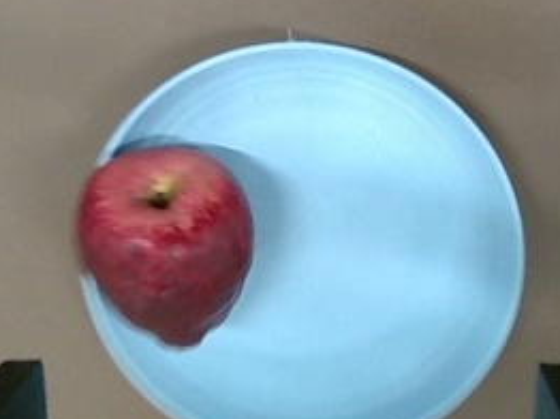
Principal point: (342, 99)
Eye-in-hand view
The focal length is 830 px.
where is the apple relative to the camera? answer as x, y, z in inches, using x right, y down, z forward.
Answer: (-2.7, 2.3, 12.9)
